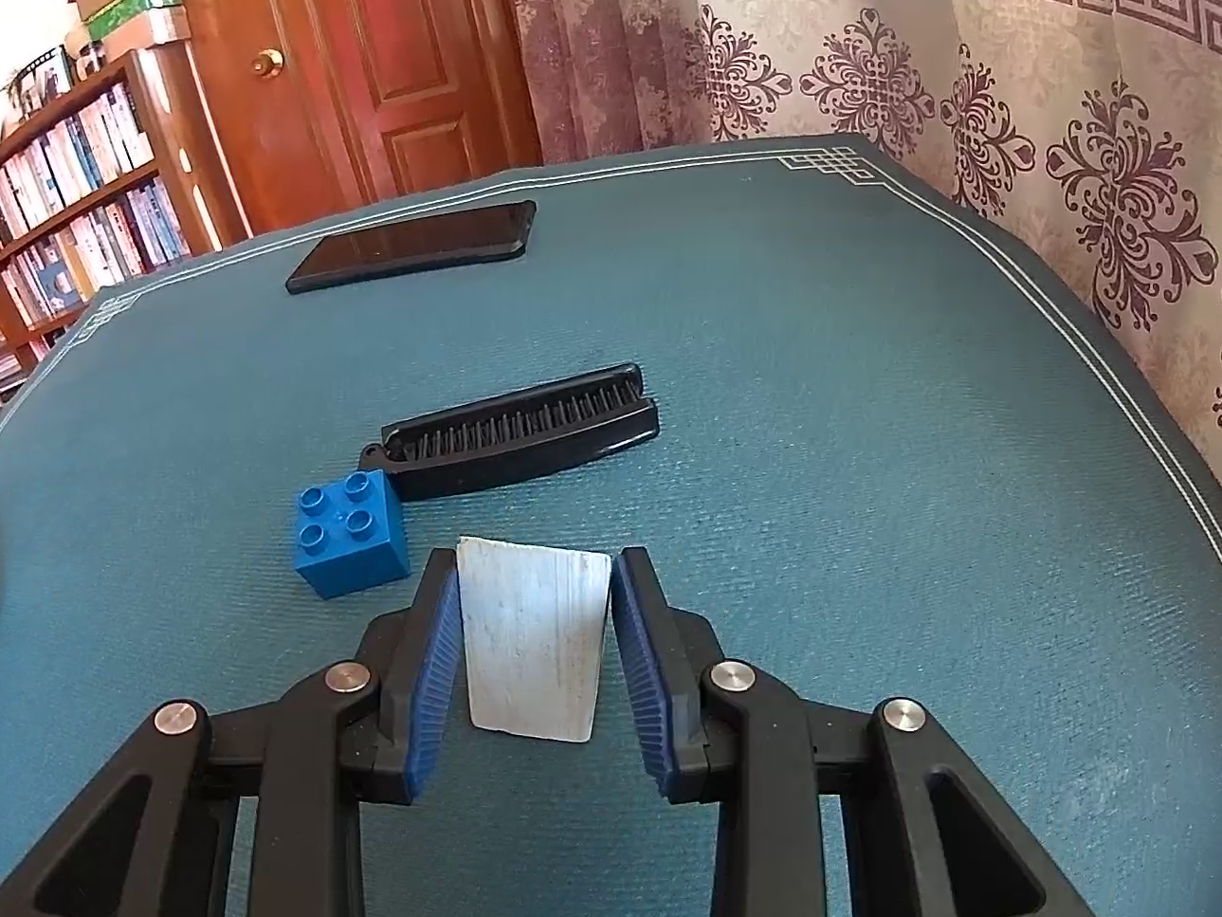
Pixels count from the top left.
If a tracker's offset is estimated x minus true x (rightward positive), and it put the estimate on the black comb when the truth was the blue brick located at (x=350, y=525), is the offset positive or negative?

Positive

Which piece, right or left, would the black comb land in if the picture were sliced top to bottom at a point between the blue brick located at (x=350, y=525) and the black comb?

Right

